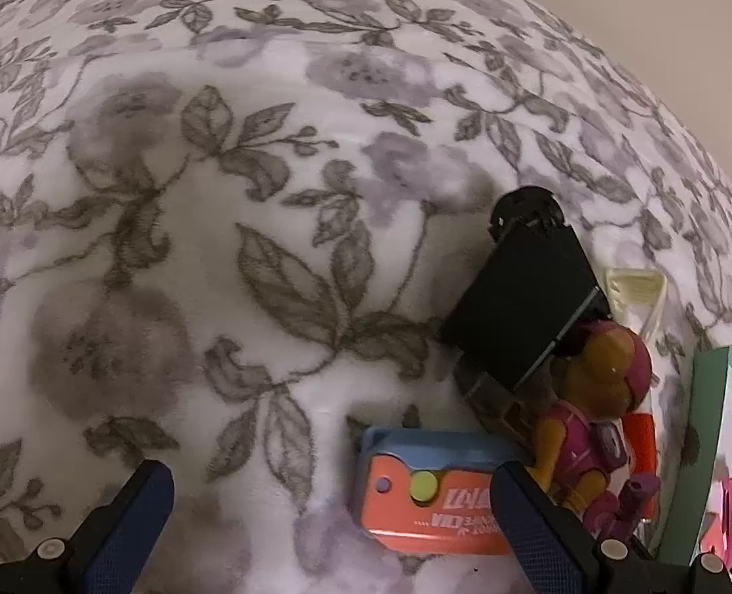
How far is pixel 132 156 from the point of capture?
0.154 m

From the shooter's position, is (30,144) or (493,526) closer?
(493,526)

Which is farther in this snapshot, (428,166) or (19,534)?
(428,166)

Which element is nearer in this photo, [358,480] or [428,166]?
[358,480]

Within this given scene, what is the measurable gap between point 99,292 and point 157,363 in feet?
0.129

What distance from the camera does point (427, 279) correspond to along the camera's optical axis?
0.166 m

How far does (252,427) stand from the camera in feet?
0.428

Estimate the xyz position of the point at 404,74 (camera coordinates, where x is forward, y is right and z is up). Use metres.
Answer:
(0.205, 0.024, 0.128)

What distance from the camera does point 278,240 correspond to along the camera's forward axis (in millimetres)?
157

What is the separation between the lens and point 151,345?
5.16 inches

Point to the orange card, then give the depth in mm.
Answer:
(430, 506), 116 mm

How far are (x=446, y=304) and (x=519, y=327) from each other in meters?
0.039

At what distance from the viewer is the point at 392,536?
0.110 m

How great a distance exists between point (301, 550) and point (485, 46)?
32.4 cm

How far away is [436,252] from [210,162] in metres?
0.106

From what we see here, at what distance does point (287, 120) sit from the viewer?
179 millimetres

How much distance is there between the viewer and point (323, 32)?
0.211 metres

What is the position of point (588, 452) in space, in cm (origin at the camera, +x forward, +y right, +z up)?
(11.1, 7.5, -4.8)
